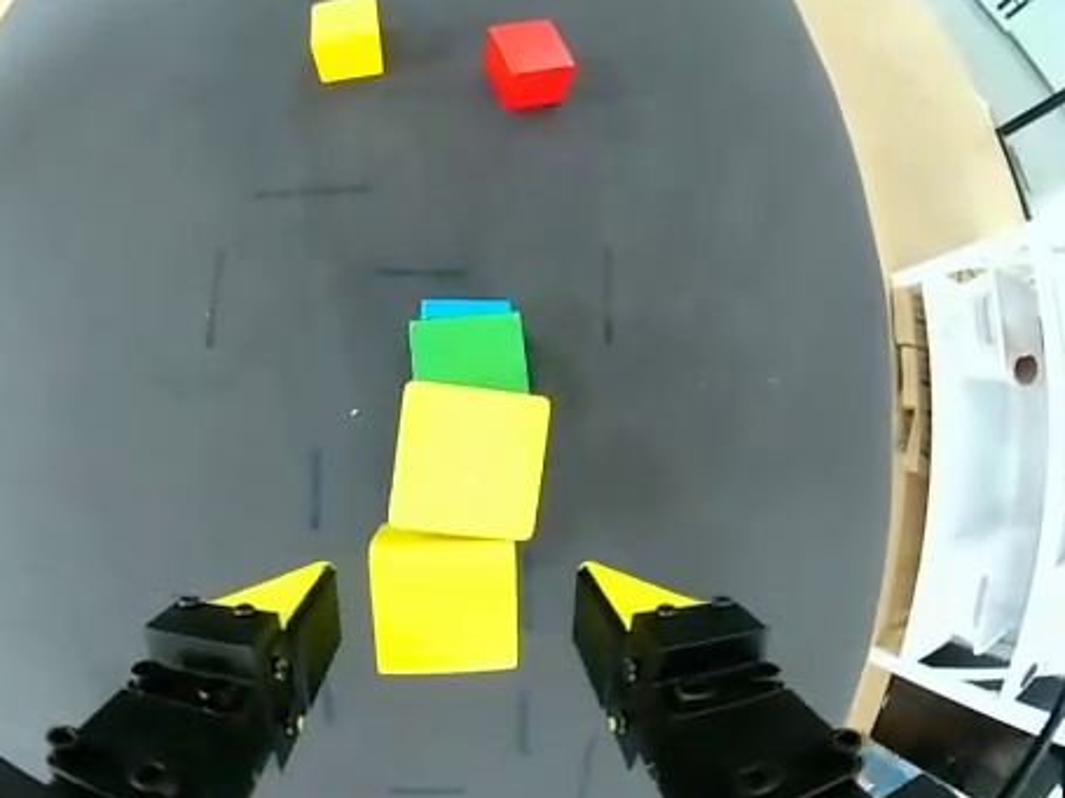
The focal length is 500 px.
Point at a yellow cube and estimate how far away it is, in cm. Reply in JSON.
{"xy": [347, 24], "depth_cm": 16.8}
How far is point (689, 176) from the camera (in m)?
0.204
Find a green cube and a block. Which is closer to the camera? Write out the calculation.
Green cube: pixel (462, 349), depth ≈ 13.0 cm
Block: pixel (471, 445), depth ≈ 9.8 cm
Compare the depths: 9.8 < 13.0
Closer to the camera: block
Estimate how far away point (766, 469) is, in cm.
19.6
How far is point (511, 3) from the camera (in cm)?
20.6
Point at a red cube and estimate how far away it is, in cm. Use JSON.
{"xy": [530, 64], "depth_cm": 17.2}
